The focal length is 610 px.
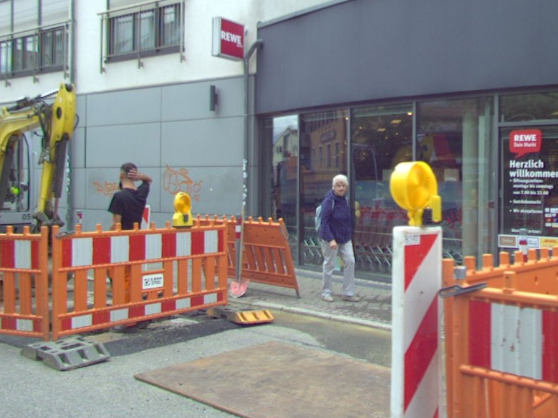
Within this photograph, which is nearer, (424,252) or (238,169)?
(424,252)

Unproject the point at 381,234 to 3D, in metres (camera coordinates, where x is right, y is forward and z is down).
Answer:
(2.01, 11.85, 0.48)

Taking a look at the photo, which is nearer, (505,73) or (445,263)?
(505,73)

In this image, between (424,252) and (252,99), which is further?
(252,99)

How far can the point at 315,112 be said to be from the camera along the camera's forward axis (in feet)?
34.8

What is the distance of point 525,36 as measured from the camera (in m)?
7.65

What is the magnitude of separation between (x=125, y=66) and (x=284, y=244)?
8024 mm

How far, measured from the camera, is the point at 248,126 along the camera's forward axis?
1190cm

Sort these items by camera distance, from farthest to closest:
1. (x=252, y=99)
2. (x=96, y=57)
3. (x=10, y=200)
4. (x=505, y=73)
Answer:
(x=96, y=57) → (x=252, y=99) → (x=10, y=200) → (x=505, y=73)

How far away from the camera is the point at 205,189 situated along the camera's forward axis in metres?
12.7

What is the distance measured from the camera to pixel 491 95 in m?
8.31

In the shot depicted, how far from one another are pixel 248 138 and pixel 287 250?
4336 millimetres

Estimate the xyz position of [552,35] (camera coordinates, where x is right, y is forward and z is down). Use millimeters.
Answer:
(3506, 7411, -2157)

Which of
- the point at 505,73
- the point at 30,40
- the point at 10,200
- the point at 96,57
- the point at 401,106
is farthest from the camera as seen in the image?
the point at 30,40

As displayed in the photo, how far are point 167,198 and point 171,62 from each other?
2.87 metres

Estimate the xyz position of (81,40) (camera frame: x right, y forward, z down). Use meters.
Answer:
(-4.82, 15.27, -4.05)

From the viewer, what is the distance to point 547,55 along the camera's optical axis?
7.43 metres

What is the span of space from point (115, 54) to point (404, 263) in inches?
324

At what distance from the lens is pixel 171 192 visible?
13419mm

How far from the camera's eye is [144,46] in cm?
1425

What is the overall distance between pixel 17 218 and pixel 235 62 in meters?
4.95

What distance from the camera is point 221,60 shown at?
12394mm

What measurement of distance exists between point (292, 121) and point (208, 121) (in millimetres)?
2265
